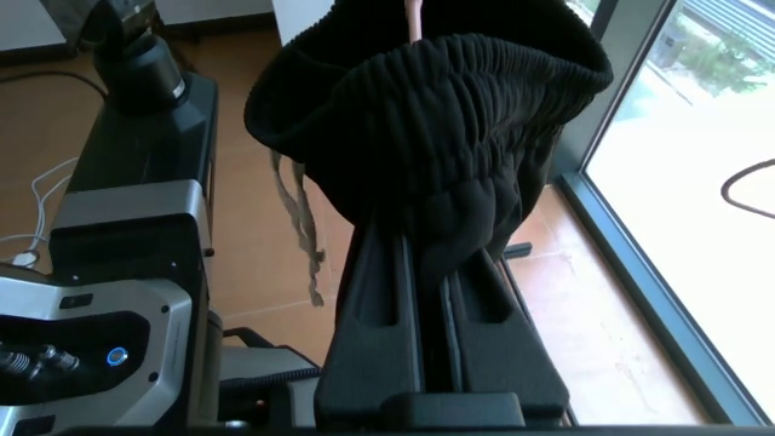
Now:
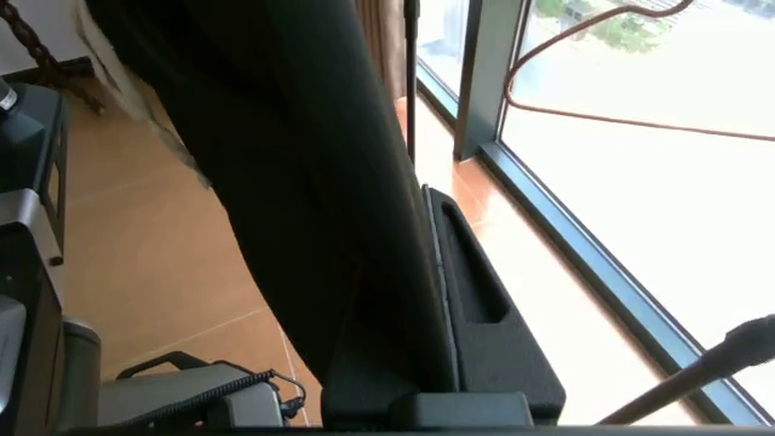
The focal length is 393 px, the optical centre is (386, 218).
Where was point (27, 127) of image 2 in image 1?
[192, 117]
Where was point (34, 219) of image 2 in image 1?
[198, 211]
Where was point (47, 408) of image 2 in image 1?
[201, 395]
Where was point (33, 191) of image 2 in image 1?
[197, 183]
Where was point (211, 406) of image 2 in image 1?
[273, 387]
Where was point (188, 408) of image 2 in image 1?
[253, 386]
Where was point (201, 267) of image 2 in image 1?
[270, 245]
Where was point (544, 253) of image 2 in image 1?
[612, 298]
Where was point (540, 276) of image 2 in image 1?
[605, 322]
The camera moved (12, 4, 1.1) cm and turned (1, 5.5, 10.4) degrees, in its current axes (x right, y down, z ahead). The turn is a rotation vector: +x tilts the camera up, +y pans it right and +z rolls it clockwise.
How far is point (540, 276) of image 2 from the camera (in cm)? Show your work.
Same point in image 1: (605, 322)
Lens distortion: small
Without the rotation = (605, 322) rotated by (-1, -5.5, -10.4) degrees = (574, 288)
Shift in x = 574 - 540 = 34 px
Pixels from centre = 574 - 386 = 188 px
Depth = (focal length * move right - pixels from centre * move ahead) / shift = (393 * 12 - 188 * 1.1) / 34 = (4716 - 206.8) / 34 = 4509.2 / 34 = 132.6 cm
